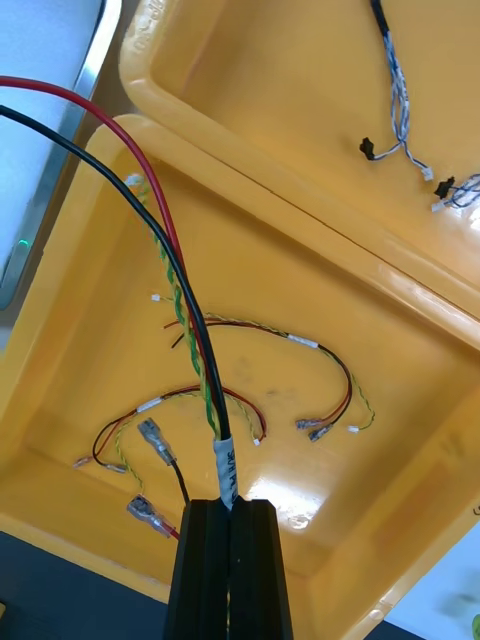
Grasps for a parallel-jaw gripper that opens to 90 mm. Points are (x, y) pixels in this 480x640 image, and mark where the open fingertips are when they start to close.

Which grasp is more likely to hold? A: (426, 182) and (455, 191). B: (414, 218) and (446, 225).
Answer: A

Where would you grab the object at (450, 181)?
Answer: [[418, 182], [462, 190]]

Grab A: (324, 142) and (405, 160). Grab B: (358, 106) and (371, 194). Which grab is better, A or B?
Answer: A

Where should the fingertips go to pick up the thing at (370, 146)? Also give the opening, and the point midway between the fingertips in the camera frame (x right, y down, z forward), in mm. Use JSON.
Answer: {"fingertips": [[352, 171], [377, 131]], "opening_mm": 29, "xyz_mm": [88, -111, 259]}

